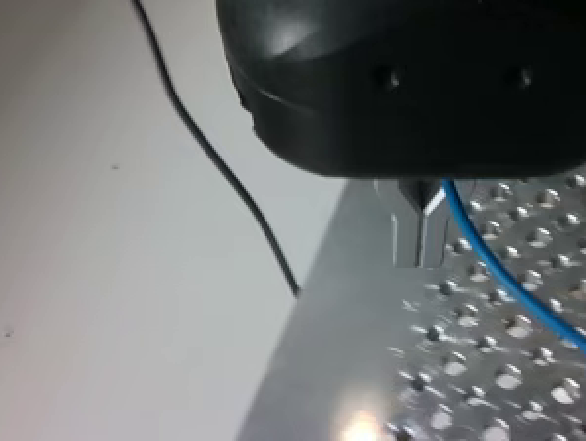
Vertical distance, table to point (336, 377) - 0 millimeters
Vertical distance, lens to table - 217 millimeters
